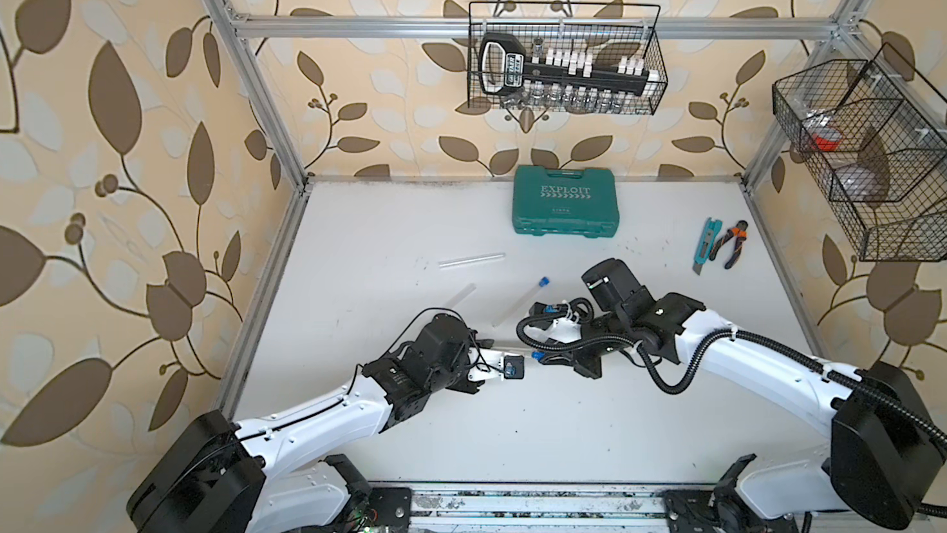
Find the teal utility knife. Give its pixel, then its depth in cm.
(710, 231), 111.2 cm
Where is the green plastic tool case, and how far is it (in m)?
(591, 209), 1.110 m
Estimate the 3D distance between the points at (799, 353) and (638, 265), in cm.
59.0
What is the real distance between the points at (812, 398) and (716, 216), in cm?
74.8
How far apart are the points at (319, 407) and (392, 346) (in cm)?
17.9
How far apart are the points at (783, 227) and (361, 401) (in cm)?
108.6
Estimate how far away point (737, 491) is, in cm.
64.1
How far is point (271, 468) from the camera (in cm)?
44.6
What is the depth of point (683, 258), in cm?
107.0
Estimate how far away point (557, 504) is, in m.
0.770
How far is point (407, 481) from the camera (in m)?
0.794
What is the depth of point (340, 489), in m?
0.629
